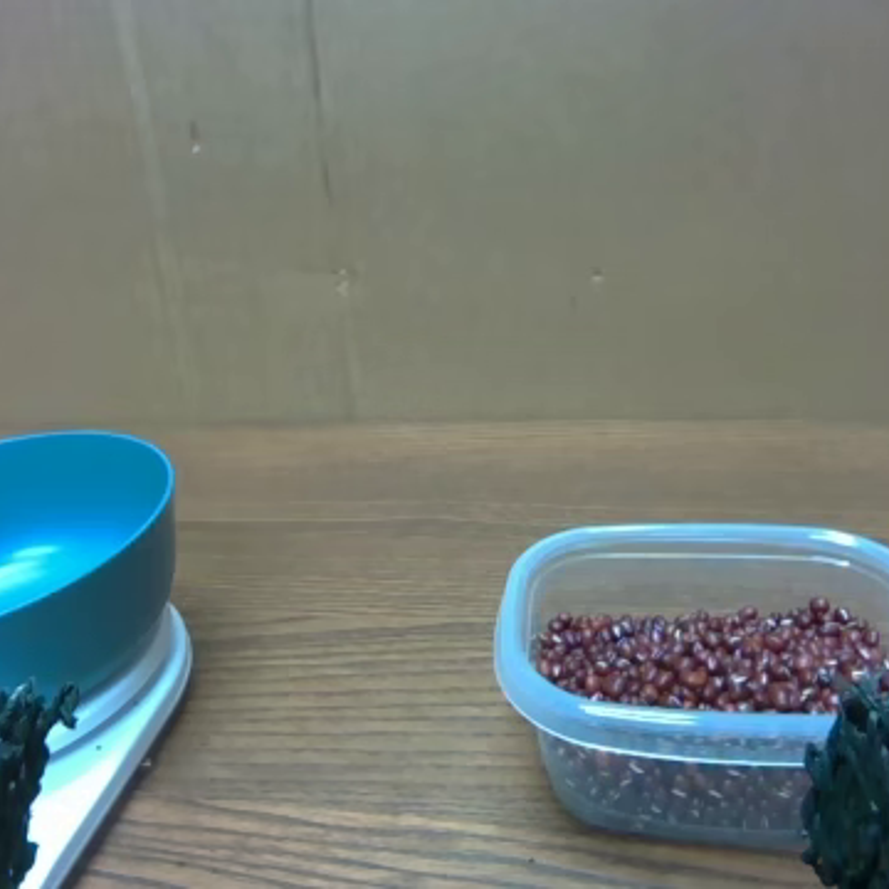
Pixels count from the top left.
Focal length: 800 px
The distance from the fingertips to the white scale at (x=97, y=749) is 0.279 m.
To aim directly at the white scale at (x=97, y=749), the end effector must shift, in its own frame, down.
